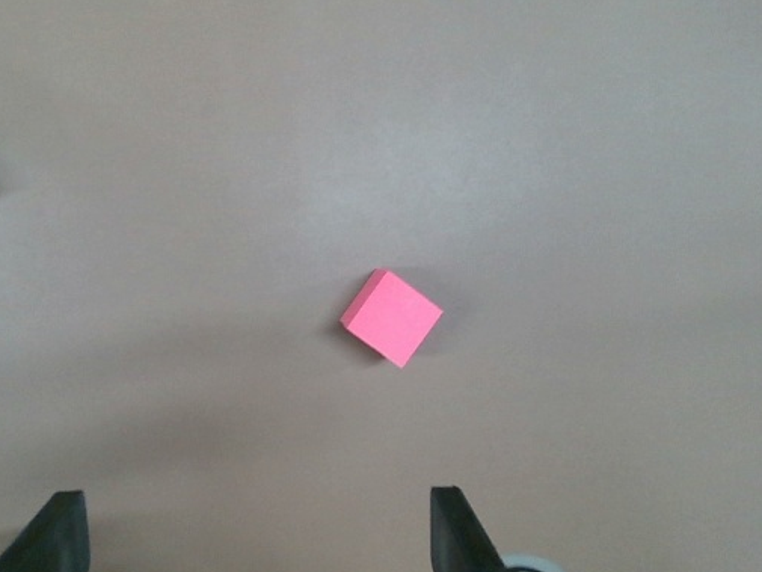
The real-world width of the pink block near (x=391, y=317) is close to 7 cm.
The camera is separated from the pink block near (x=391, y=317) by 49 cm.
